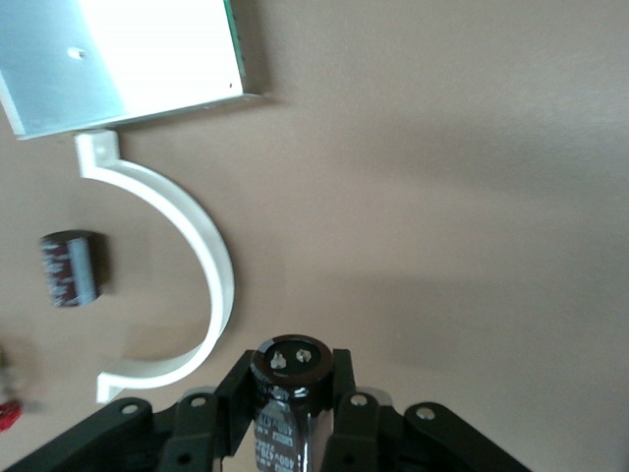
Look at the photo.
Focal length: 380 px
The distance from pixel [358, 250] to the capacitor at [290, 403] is 13.1 centimeters.
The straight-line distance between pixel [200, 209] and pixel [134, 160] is 5.3 centimeters.
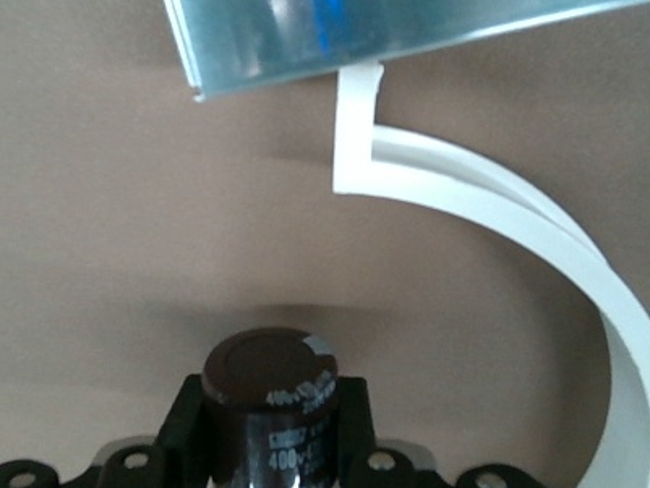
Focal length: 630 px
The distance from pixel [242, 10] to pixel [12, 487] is 9.0 centimeters.
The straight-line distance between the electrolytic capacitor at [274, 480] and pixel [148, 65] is 9.5 centimeters.
